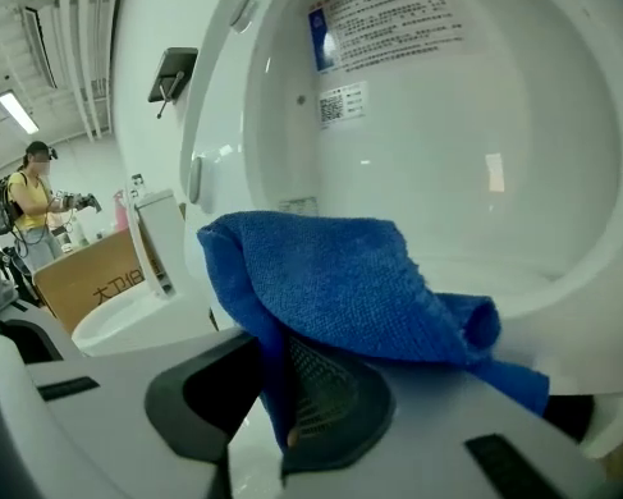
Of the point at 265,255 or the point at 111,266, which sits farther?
the point at 111,266

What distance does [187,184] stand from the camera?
0.173m

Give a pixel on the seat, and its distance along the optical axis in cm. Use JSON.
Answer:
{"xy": [242, 74], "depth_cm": 11.2}

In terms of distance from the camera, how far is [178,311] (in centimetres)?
55.3

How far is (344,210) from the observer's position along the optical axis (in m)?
0.173

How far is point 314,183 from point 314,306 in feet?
0.422

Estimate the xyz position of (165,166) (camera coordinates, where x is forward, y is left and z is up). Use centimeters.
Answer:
(83.2, 80.4, 45.7)

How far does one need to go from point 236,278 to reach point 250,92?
5.32 inches

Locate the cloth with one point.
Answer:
[343, 279]

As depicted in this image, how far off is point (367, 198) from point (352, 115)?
0.238ft

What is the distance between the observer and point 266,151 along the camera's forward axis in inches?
7.75

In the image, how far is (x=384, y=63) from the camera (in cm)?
11.5

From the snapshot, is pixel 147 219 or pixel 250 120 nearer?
pixel 250 120

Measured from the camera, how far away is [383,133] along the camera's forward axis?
137 millimetres

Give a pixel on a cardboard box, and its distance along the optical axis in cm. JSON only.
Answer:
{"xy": [101, 271], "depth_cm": 56.2}

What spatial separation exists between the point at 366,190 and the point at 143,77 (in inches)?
53.90

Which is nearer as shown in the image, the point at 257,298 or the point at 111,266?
the point at 257,298

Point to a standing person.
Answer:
[37, 207]

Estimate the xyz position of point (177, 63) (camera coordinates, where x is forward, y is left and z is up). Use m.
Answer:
(0.318, 0.358, 0.526)

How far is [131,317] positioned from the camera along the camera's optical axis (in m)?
0.477

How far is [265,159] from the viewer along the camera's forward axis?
201mm
